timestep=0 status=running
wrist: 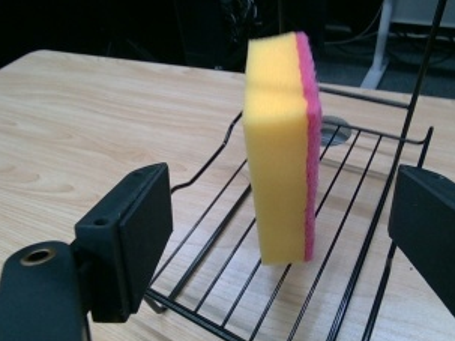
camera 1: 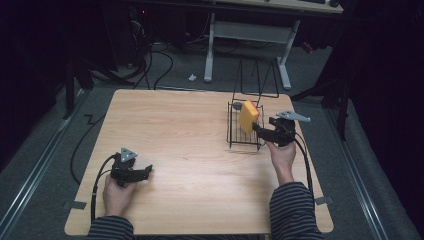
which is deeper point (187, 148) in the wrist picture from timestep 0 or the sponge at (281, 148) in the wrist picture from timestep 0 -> point (187, 148) in the wrist picture from timestep 0
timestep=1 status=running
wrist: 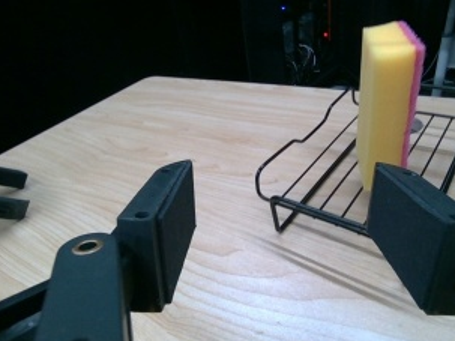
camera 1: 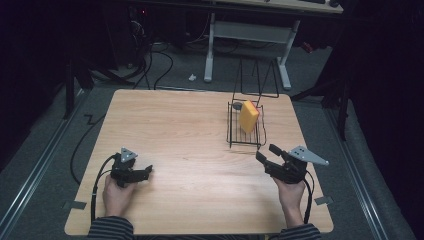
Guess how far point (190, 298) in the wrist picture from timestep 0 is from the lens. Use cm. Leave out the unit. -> 22.6
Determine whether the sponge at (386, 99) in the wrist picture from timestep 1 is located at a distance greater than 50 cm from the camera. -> No
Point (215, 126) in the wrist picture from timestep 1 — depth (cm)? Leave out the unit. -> 48.0
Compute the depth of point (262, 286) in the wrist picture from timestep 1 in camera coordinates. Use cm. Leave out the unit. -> 24.5
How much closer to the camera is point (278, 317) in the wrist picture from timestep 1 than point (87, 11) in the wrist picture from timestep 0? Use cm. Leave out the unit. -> 119.4
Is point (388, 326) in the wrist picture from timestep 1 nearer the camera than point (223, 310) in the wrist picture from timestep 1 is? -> Yes
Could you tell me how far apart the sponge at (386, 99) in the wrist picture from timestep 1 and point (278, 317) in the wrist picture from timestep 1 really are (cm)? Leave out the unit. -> 16.3
